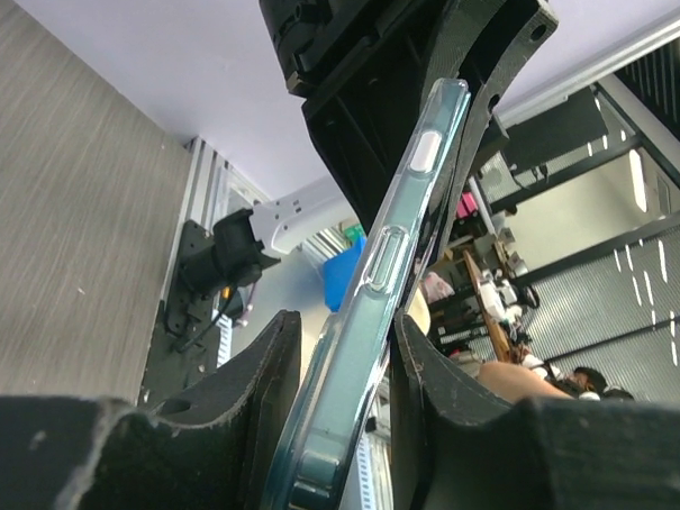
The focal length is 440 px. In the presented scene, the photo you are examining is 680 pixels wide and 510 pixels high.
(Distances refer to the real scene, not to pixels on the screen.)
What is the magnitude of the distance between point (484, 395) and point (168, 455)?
0.051m

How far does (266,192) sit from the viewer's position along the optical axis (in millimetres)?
906

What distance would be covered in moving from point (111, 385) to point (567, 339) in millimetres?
3995

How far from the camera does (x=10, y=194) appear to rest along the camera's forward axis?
430 millimetres

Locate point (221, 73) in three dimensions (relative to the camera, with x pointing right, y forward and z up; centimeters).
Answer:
(-19.1, 71.7, 29.4)

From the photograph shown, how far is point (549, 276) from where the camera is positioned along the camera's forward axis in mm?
4058

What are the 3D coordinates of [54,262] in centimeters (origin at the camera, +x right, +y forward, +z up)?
(-28.6, 44.2, -0.7)

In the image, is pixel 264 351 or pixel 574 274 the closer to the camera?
pixel 264 351

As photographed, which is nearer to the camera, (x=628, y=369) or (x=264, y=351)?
(x=264, y=351)

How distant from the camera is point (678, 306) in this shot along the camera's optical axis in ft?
11.261

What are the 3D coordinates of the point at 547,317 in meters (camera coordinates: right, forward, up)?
(1.867, 3.907, -0.560)

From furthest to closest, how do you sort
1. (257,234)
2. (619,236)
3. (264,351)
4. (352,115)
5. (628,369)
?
(619,236) > (628,369) > (257,234) > (352,115) > (264,351)

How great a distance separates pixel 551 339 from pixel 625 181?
5.733ft

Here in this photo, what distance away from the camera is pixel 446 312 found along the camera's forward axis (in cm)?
366.2

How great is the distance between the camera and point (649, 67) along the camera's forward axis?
13.612 ft

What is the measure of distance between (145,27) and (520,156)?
0.768 meters

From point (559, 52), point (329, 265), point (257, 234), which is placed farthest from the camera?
point (329, 265)

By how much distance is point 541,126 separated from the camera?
3.119ft

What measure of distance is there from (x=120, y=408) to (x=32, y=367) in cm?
44.3

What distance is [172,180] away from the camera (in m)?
0.654

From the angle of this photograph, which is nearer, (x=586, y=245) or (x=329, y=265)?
(x=329, y=265)

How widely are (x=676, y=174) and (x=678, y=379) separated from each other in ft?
6.220

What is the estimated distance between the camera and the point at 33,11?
1.785 feet
